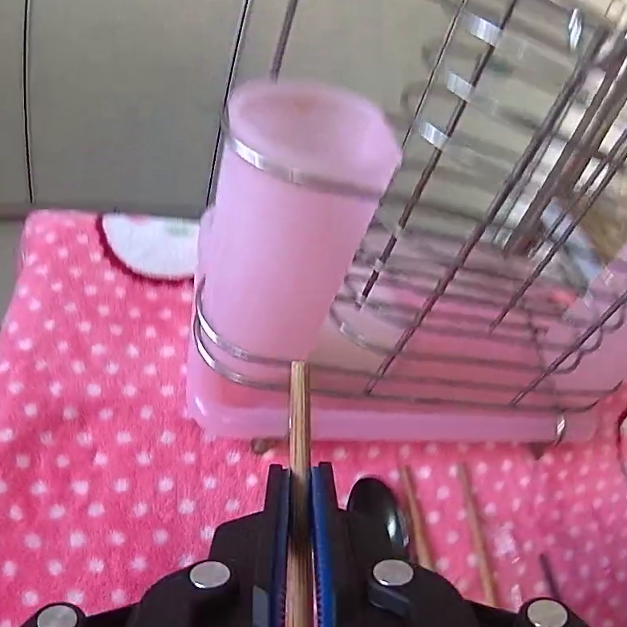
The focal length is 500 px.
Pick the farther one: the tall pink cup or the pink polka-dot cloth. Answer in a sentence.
Between the tall pink cup and the pink polka-dot cloth, the greater distance from the camera belongs to the pink polka-dot cloth.
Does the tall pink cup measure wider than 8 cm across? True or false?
False.
